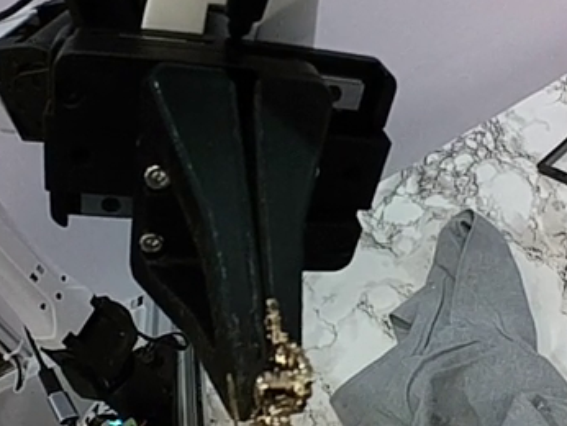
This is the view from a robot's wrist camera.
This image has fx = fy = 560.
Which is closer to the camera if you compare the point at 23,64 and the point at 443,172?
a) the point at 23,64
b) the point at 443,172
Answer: a)
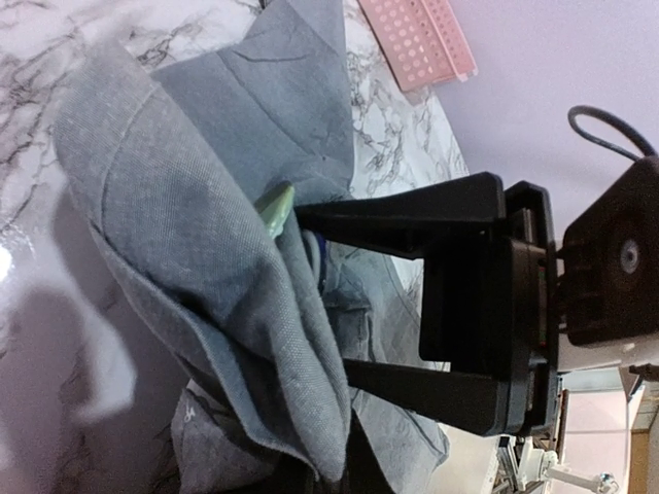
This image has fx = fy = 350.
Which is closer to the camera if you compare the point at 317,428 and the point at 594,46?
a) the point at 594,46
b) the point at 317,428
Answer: b)
